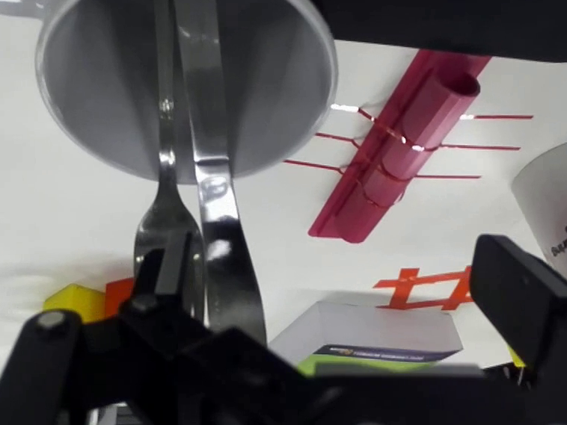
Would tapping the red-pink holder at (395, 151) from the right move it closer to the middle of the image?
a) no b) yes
b
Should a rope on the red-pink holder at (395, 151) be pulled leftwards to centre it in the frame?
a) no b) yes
b
